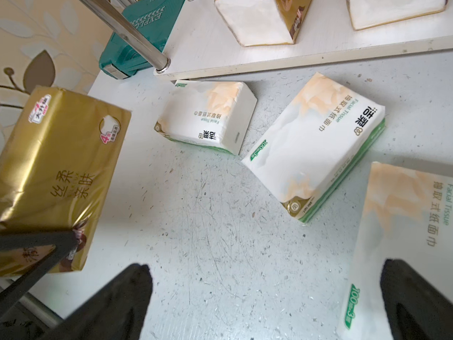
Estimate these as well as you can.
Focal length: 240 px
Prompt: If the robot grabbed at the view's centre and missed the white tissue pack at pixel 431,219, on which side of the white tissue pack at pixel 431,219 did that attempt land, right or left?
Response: left

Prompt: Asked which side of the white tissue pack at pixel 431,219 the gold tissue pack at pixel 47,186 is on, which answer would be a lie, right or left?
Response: right

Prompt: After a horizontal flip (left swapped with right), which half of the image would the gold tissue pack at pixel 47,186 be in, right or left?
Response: right

